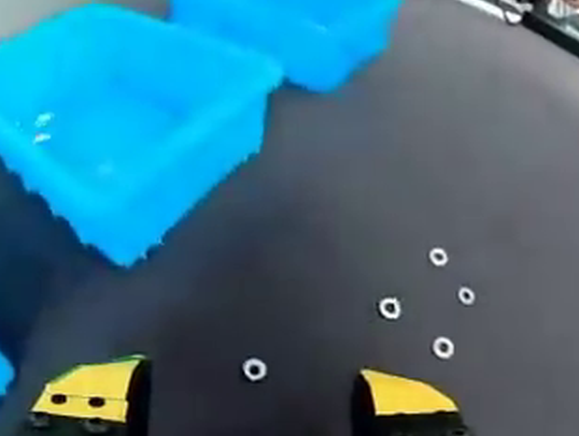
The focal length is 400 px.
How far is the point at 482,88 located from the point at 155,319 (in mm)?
316

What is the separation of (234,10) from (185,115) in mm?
89

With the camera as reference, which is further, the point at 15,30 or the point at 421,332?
the point at 15,30

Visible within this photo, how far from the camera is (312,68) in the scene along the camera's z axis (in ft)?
0.818

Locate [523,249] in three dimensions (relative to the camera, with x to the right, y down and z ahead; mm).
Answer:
(136, 20, 201)

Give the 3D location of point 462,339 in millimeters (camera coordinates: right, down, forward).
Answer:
(79, 56, 163)

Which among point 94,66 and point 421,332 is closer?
point 421,332

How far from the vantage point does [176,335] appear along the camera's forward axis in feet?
0.488

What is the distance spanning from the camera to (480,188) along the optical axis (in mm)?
227

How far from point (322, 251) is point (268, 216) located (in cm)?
3.2

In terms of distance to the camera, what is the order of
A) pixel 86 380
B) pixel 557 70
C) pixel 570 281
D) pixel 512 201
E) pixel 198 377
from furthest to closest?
pixel 557 70
pixel 512 201
pixel 570 281
pixel 198 377
pixel 86 380

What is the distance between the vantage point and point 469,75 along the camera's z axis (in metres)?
0.320

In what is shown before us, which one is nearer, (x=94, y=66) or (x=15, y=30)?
(x=94, y=66)

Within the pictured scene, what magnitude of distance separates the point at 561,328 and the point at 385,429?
156 mm

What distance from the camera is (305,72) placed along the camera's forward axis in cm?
25.3

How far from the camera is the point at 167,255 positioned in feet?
0.561

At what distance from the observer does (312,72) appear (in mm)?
251

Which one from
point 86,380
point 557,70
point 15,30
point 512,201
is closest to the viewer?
point 86,380

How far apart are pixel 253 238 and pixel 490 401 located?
13.4 cm

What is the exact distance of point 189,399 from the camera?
0.134 meters

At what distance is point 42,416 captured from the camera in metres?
0.068

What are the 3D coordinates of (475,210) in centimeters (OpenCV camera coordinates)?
(10.9, -0.3, 21.4)

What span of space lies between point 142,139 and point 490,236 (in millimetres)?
205
